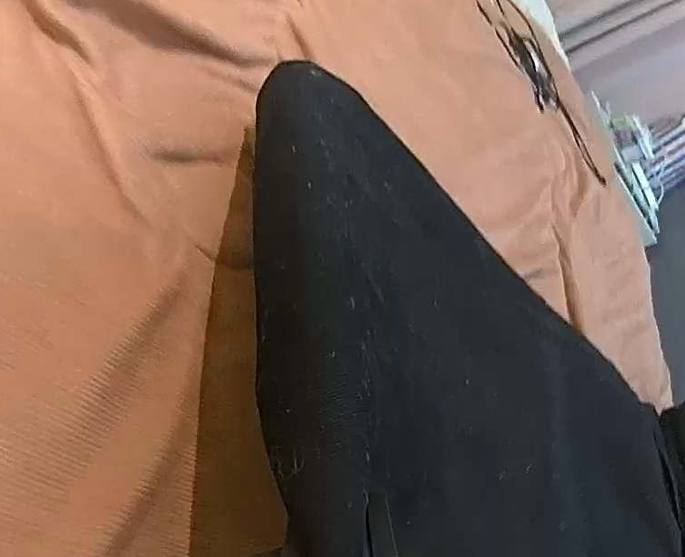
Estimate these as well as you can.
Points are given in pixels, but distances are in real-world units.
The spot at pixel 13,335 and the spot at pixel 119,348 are 4 cm apart.
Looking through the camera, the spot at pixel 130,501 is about 15 cm away.
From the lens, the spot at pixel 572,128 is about 77 cm away.
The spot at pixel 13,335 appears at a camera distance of 15 cm.
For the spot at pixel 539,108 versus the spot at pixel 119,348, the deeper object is the spot at pixel 539,108.
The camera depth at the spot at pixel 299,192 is 15 cm.
